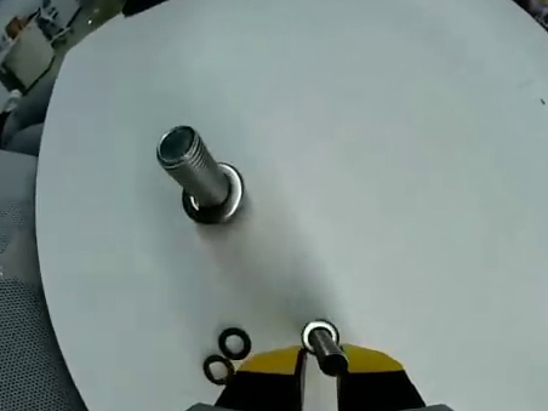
| depth of point (344, 148) | 16.2 centimetres |
| depth at point (279, 55) | 19.8 centimetres |
| distance between point (129, 285) and point (144, 167) | 8.2 centimetres |
| range to point (175, 263) | 14.6 centimetres |
